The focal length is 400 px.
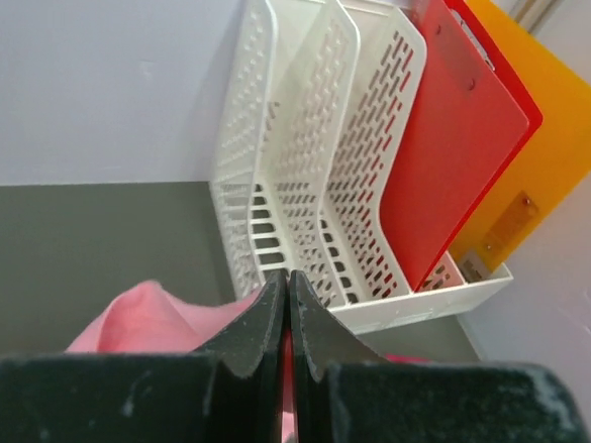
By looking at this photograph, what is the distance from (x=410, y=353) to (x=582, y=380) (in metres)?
0.188

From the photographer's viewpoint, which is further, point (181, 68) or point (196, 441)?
point (181, 68)

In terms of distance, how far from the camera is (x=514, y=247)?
1.404 ft

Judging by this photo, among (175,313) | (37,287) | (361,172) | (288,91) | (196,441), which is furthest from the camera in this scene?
(361,172)

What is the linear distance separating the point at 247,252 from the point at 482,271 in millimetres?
294

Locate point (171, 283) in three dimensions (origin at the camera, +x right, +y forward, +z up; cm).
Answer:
(-14.0, 44.6, -6.9)

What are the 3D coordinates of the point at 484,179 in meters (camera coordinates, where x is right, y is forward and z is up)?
(0.145, 0.301, 0.032)

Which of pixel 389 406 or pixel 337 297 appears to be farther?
pixel 337 297

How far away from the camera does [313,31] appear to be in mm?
410

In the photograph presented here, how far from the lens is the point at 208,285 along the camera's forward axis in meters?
0.458

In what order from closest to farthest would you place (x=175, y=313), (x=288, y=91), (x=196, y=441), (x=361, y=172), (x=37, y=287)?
(x=196, y=441) < (x=175, y=313) < (x=37, y=287) < (x=288, y=91) < (x=361, y=172)

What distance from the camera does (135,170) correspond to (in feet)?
1.644

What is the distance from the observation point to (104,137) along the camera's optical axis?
1.473 ft

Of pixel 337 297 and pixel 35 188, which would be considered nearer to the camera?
pixel 337 297

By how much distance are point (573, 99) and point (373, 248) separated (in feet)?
0.819

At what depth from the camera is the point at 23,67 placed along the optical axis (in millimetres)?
361

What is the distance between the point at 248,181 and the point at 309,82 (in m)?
0.133

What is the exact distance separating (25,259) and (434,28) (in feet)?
1.547

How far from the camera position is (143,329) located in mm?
264

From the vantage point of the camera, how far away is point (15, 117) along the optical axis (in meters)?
0.397

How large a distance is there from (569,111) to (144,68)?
0.399 meters

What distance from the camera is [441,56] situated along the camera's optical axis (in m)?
0.360

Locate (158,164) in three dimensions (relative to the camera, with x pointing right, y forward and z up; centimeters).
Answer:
(-17.6, 50.7, 7.2)
